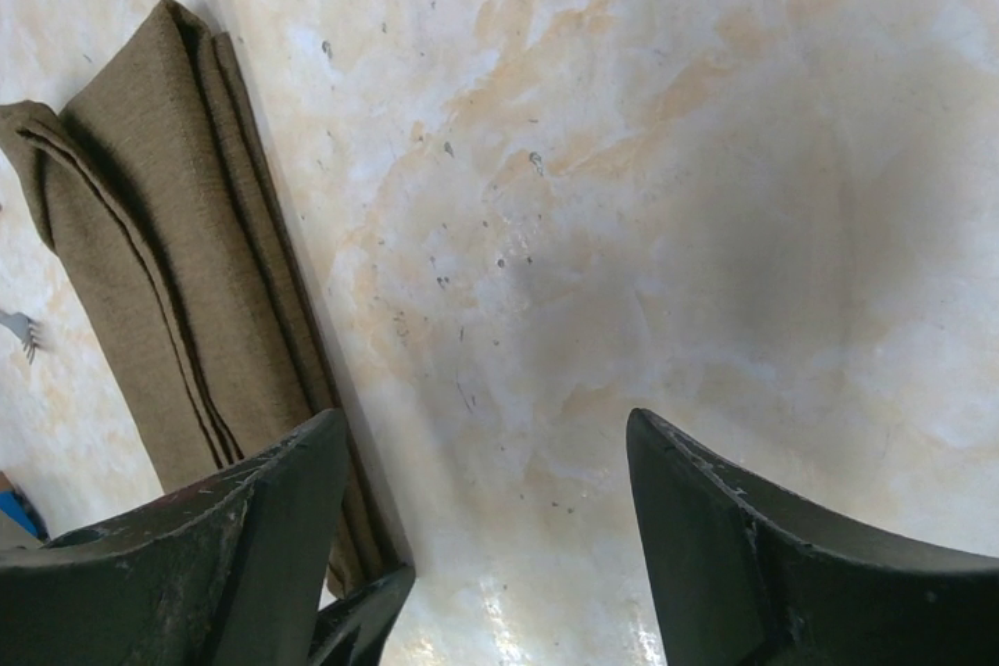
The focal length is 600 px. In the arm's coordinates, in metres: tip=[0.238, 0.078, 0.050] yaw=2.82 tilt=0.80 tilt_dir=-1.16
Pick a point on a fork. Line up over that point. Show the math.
Fork: at (14, 322)
Spot straight below the gripper: (561, 373)
Offset right in the image ≈ -0.430 m
Offset up in the image ≈ -0.055 m (measured parallel to the ground, though from here the point appears above the landing spot)
Image right, in the arm's axes = (cos(yaw), sin(yaw)) = (cos(2.82), sin(2.82)) = (-0.949, 0.316)
Image up, in the arm's axes = (-sin(yaw), cos(yaw)) = (-0.316, -0.949)
Move = offset right × image right + offset up × image up = -0.430 × (-0.949, 0.316) + (-0.055) × (-0.316, -0.949) = (0.425, -0.084) m
Goal = tip + move = (0.238, 0.078) + (0.425, -0.084) = (0.663, -0.006) m
Length of the move = √(0.425² + (-0.084)²) = 0.433 m
Lined up already (within 0.02 m)? 0.433 ≥ 0.02, so no
